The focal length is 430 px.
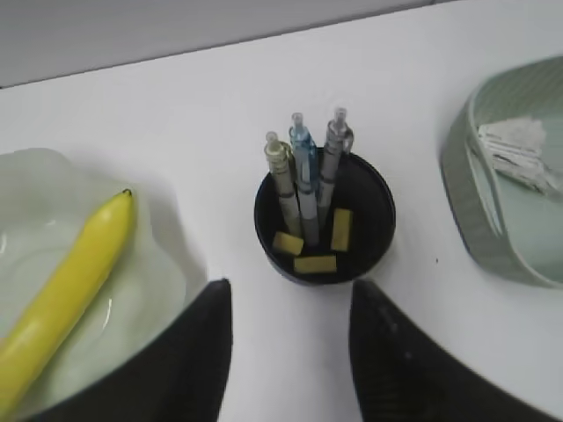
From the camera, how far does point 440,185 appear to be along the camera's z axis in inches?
14.15

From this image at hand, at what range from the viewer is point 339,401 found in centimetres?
32.2

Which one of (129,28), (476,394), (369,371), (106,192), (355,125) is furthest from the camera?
(355,125)

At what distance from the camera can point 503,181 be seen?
1.162 feet

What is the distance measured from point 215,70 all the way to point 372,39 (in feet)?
0.474

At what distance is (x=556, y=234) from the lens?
0.348 metres

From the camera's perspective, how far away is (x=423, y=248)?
1.141 feet

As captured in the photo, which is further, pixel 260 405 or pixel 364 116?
pixel 364 116

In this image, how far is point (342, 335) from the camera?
1.092ft

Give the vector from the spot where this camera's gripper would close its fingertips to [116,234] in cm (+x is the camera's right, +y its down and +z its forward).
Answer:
(-11.4, -0.4, 17.3)

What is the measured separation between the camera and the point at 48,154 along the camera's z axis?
0.311m

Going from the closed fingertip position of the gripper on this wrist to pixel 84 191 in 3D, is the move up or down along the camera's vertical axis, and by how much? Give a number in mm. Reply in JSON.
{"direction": "up", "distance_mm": 34}

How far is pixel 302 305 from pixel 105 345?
150 mm

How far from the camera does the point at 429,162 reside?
36.4cm

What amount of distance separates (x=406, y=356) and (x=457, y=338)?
0.287m

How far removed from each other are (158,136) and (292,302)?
178 millimetres

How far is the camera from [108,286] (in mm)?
329

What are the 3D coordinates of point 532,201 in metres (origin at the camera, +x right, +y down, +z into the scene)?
(0.203, 0.006, 0.353)

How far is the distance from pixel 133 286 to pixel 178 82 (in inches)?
6.98

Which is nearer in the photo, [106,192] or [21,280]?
[106,192]

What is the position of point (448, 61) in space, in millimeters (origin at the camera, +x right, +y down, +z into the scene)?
(147, -117, 386)

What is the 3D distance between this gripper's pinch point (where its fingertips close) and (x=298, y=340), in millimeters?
226

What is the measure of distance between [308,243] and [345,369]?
99mm

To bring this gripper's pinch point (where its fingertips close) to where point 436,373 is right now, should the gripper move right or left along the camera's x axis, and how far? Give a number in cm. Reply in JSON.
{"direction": "right", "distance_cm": 2.4}

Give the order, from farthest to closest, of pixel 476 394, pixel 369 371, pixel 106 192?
1. pixel 106 192
2. pixel 369 371
3. pixel 476 394

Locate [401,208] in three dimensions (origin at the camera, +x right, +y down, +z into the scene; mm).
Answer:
(98, 12, 355)

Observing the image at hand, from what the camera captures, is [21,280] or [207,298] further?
[21,280]
